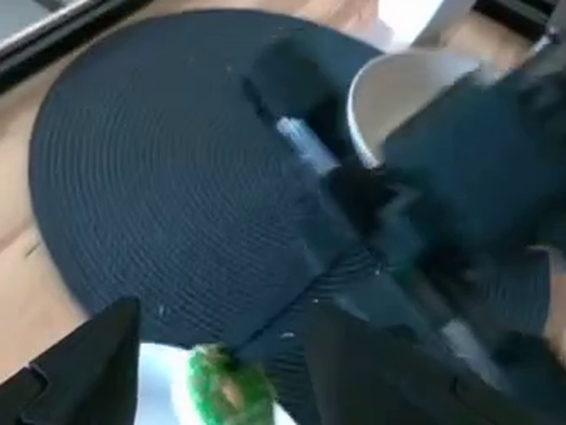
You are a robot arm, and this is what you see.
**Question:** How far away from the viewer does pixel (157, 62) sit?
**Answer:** Approximately 44.1 cm.

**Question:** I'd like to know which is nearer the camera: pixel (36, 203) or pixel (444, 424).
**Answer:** Pixel (444, 424).

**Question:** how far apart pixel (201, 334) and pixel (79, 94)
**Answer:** Approximately 20.5 cm.

